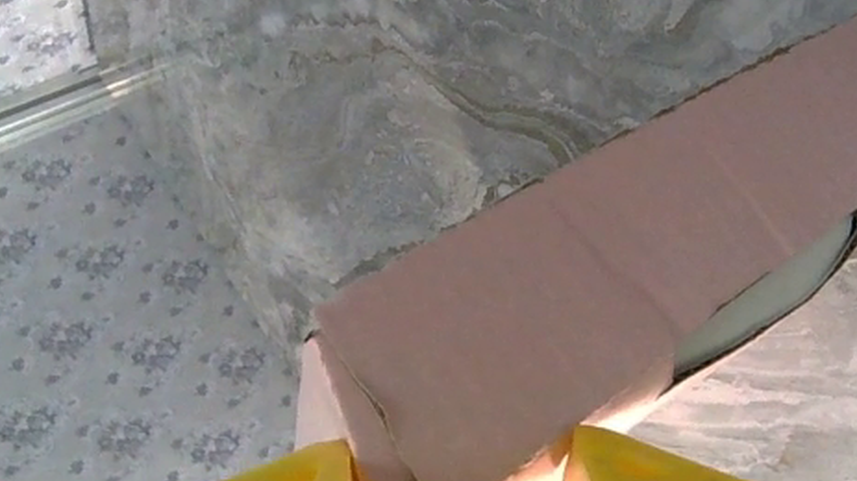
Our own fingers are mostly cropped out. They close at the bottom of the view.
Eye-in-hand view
the box at (x=554, y=313) L/R of the gripper: right
Image up/down needed from the gripper axis for the box at (x=554, y=313): up
the box at (x=554, y=313) forward separation from the jaw tips along the tool axis: 1.2 centimeters
